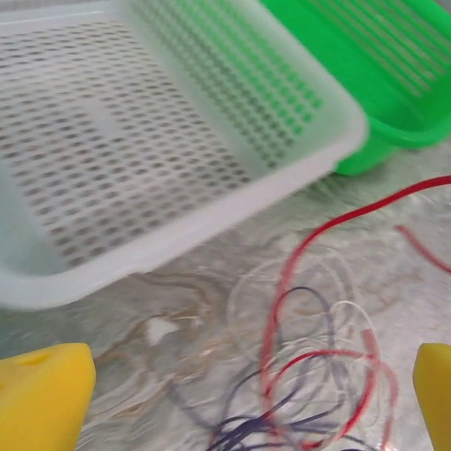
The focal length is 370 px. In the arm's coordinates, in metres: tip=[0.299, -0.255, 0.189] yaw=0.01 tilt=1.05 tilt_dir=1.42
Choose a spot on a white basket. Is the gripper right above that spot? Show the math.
White basket: pixel (116, 132)
Where the gripper would land: (178, 426)
Gap right in the picture ≈ -0.079 m
Gap up in the picture ≈ 0.224 m
Picture right, in the arm's axes = (cos(yaw), sin(yaw)) = (cos(0.01), sin(0.01)) = (1.000, 0.010)
Picture up, in the arm's axes = (-sin(yaw), cos(yaw)) = (-0.010, 1.000)
Move = gap right · picture right + gap up · picture up = -0.079 · (1.000, 0.010) + 0.224 · (-0.010, 1.000) = (-0.081, 0.223) m
Target = tip + move = (0.299, -0.255) + (-0.081, 0.223) = (0.218, -0.032) m
Length of the move = √((-0.081)² + 0.223²) = 0.237 m
Lined up (within 0.02 m)? 0.237 ≥ 0.02, so no
